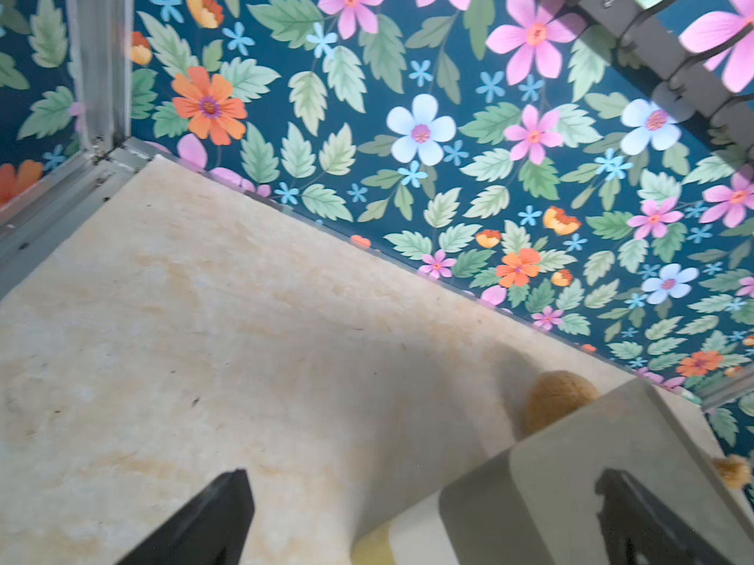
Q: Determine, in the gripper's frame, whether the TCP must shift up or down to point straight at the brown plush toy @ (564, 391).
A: down
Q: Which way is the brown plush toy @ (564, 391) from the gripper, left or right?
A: right
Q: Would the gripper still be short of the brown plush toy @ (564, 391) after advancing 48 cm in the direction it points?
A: nope
